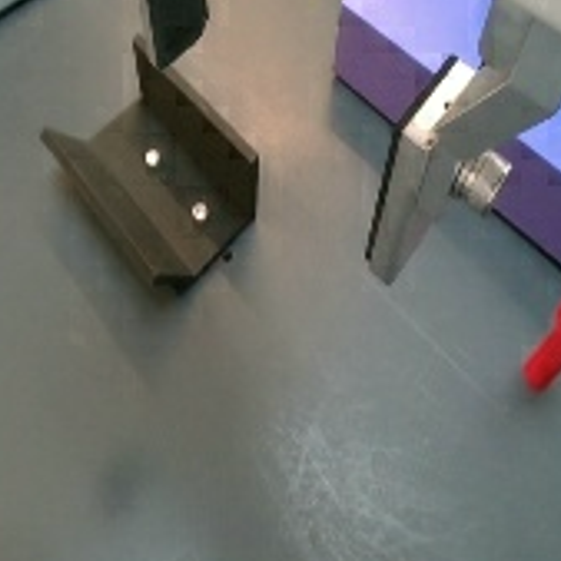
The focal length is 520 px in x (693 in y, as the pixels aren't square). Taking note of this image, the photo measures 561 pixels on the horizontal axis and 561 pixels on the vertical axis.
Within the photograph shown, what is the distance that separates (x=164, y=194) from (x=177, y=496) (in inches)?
5.97

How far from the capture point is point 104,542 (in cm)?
27.0

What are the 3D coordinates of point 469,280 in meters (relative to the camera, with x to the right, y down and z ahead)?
(0.122, 0.000, 0.345)

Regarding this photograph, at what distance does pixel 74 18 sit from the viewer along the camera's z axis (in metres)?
0.425

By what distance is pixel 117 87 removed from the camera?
0.396 meters

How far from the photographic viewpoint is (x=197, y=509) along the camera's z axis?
28.0 cm

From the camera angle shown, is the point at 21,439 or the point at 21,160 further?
the point at 21,160

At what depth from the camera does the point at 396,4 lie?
14.46 inches

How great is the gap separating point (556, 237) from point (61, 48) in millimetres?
385

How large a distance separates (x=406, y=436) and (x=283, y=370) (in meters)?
0.075

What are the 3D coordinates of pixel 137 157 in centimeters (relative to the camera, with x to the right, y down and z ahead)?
(-10.2, -6.6, 36.2)

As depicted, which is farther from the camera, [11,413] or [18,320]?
[18,320]

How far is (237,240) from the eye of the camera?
0.347 meters

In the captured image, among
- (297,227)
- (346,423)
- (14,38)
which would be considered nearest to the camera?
(346,423)

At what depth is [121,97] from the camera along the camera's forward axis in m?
0.392

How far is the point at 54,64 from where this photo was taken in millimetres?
402

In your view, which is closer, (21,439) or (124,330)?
(21,439)

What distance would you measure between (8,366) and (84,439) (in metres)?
0.062

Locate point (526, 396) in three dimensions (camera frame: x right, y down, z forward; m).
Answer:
(0.144, 0.051, 0.317)

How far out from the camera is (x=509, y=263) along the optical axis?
352 mm

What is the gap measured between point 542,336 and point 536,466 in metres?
0.064

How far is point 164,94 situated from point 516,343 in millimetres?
260

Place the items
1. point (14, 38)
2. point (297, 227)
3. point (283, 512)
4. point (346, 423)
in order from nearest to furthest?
point (283, 512) → point (346, 423) → point (297, 227) → point (14, 38)
